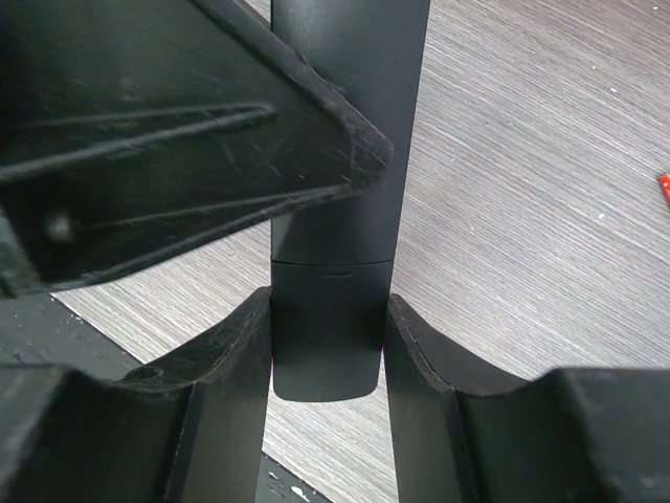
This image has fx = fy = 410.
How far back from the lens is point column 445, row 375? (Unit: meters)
0.075 m

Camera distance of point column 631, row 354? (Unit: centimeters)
28.8 cm

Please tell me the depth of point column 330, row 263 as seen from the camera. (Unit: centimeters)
12.0 cm

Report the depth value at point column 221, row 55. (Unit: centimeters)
7.3 cm

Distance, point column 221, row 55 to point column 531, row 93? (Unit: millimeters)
289 mm

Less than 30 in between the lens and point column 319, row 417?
yep

